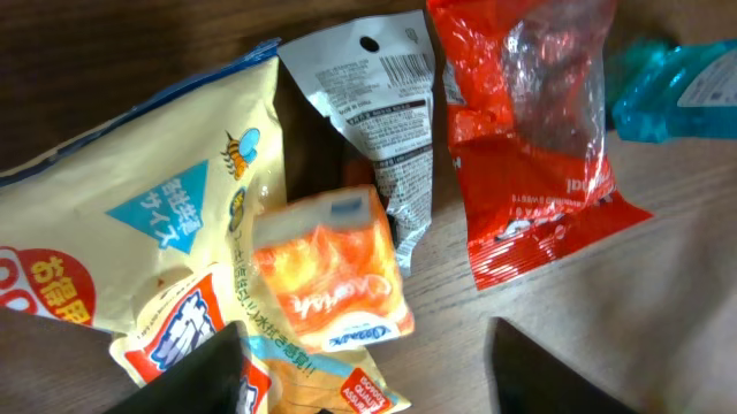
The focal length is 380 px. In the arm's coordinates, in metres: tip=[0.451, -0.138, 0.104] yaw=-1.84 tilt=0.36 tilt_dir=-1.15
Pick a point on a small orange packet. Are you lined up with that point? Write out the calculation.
Small orange packet: pixel (324, 246)
Where the gripper would land: (328, 263)
Gap right in the picture ≈ -0.001 m
Gap up in the picture ≈ 0.008 m
Picture right, in the arm's axes = (cos(yaw), sin(yaw)) = (cos(-1.84), sin(-1.84)) = (-0.266, -0.964)
Picture up, in the arm's axes = (-sin(yaw), cos(yaw)) = (0.964, -0.266)
Move = gap right × picture right + gap up × picture up = -0.001 × (-0.266, -0.964) + 0.008 × (0.964, -0.266) = (0.008, -0.001) m
New position = tip + move = (0.451, -0.138) + (0.008, -0.001) = (0.459, -0.139) m
Length of the move = √(0.008² + (-0.001)²) = 0.008 m
Lined up (within 0.02 m)? 0.008 < 0.02, so yes
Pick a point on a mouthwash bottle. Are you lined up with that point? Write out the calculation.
Mouthwash bottle: pixel (676, 102)
Where the gripper would land: (328, 263)
Gap right in the picture ≈ 0.201 m
Gap up in the picture ≈ 0.067 m
Picture right, in the arm's axes = (cos(yaw), sin(yaw)) = (cos(-1.84), sin(-1.84)) = (-0.266, -0.964)
Picture up, in the arm's axes = (-sin(yaw), cos(yaw)) = (0.964, -0.266)
Move = gap right × picture right + gap up × picture up = 0.201 × (-0.266, -0.964) + 0.067 × (0.964, -0.266) = (0.011, -0.212) m
New position = tip + move = (0.451, -0.138) + (0.011, -0.212) = (0.462, -0.350) m
Length of the move = √(0.011² + (-0.212)²) = 0.212 m
Lined up (within 0.02 m)? 0.212 ≥ 0.02, so no
